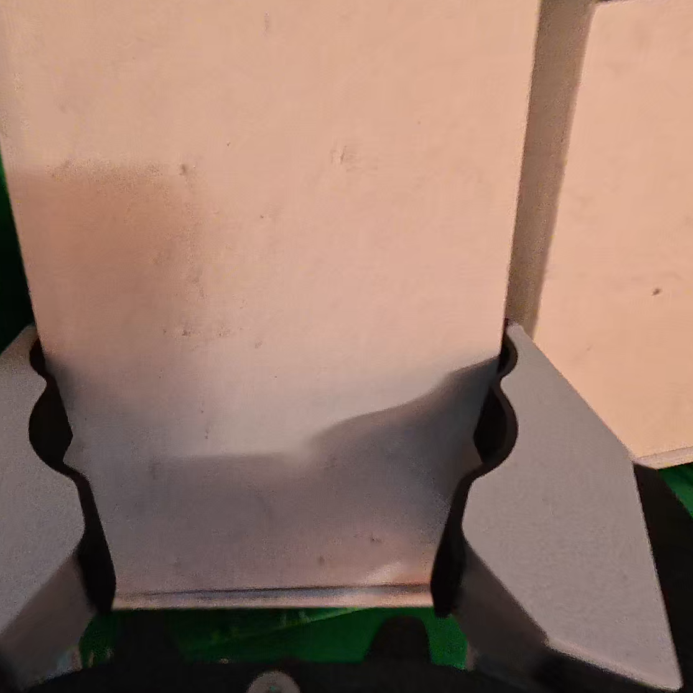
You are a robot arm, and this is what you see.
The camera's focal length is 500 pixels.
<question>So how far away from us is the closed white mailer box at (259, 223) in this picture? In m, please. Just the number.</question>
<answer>0.102</answer>
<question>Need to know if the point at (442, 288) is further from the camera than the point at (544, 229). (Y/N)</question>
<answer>N.</answer>
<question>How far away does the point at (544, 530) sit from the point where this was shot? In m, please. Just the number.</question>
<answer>0.076</answer>
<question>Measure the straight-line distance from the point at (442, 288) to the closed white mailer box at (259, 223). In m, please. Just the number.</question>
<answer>0.042</answer>
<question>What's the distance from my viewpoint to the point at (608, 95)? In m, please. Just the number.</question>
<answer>0.127</answer>
